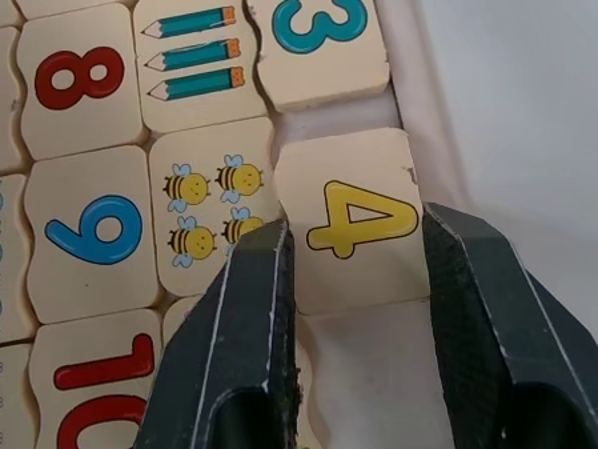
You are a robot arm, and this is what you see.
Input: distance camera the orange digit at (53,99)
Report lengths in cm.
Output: Its depth is about 12.0 centimetres.
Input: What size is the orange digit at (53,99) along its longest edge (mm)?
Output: That's around 22 millimetres.
